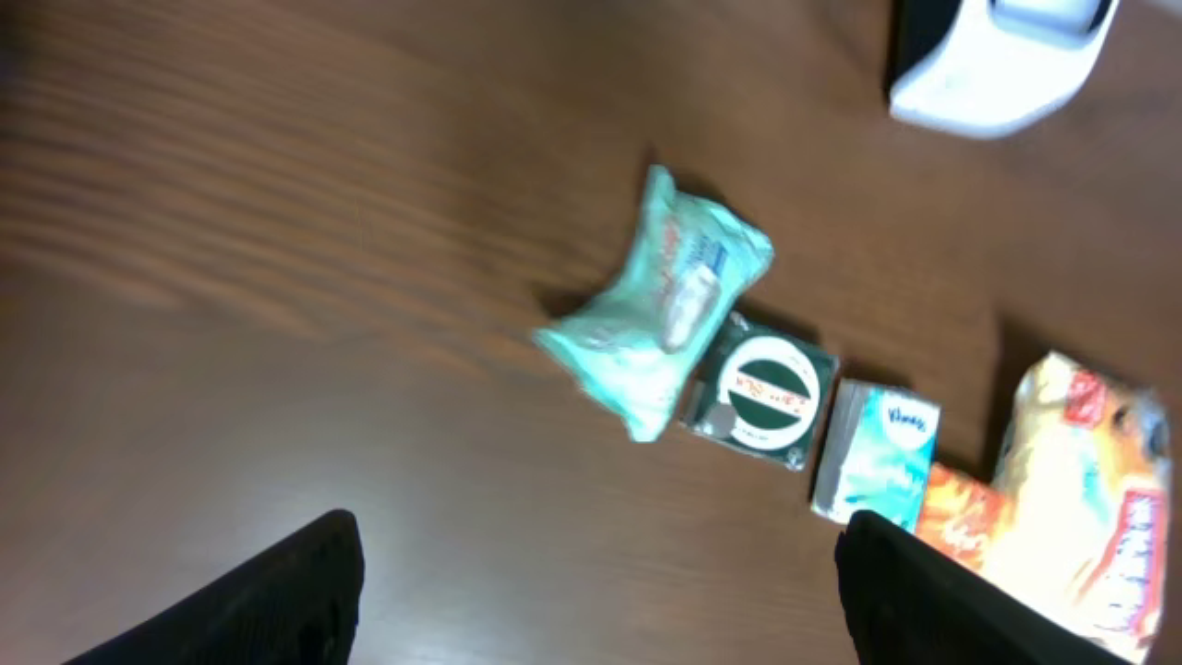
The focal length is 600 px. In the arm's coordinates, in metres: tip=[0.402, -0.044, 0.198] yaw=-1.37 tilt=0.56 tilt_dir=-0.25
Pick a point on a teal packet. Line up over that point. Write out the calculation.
Teal packet: at (630, 342)
Spot straight below the gripper: (480, 421)
Error right in the picture ≈ 0.062 m
Error up in the picture ≈ 0.038 m
Picture right, in the arm's axes = (cos(yaw), sin(yaw)) = (cos(-1.37), sin(-1.37)) = (0.199, -0.980)
Picture up, in the arm's axes = (-sin(yaw), cos(yaw)) = (0.980, 0.199)
Move = error right · picture right + error up · picture up = 0.062 · (0.199, -0.980) + 0.038 · (0.980, 0.199) = (0.050, -0.053) m
New position = tip + move = (0.402, -0.044) + (0.050, -0.053) = (0.452, -0.097) m
Distance to move = √(0.050² + (-0.053)²) = 0.073 m
Lined up before the move (within 0.02 m)? 0.073 ≥ 0.02, so no
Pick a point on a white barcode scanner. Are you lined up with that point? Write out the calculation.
White barcode scanner: at (994, 56)
Spot straight below the gripper: (480, 421)
Error right in the picture ≈ 0.238 m
Error up in the picture ≈ 0.182 m
Picture right, in the arm's axes = (cos(yaw), sin(yaw)) = (cos(-1.37), sin(-1.37)) = (0.199, -0.980)
Picture up, in the arm's axes = (-sin(yaw), cos(yaw)) = (0.980, 0.199)
Move = error right · picture right + error up · picture up = 0.238 · (0.199, -0.980) + 0.182 · (0.980, 0.199) = (0.226, -0.197) m
New position = tip + move = (0.402, -0.044) + (0.226, -0.197) = (0.628, -0.241) m
Distance to move = √(0.226² + (-0.197)²) = 0.300 m
Lined up (within 0.02 m)? 0.300 ≥ 0.02, so no
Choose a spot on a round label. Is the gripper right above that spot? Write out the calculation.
Round label: at (769, 386)
Spot straight below the gripper: (480, 421)
Error right in the picture ≈ 0.138 m
Error up in the picture ≈ 0.018 m
Picture right, in the arm's axes = (cos(yaw), sin(yaw)) = (cos(-1.37), sin(-1.37)) = (0.199, -0.980)
Picture up, in the arm's axes = (-sin(yaw), cos(yaw)) = (0.980, 0.199)
Move = error right · picture right + error up · picture up = 0.138 · (0.199, -0.980) + 0.018 · (0.980, 0.199) = (0.045, -0.132) m
New position = tip + move = (0.402, -0.044) + (0.045, -0.132) = (0.447, -0.176) m
Distance to move = √(0.045² + (-0.132)²) = 0.139 m
Lined up (within 0.02 m)? 0.139 ≥ 0.02, so no
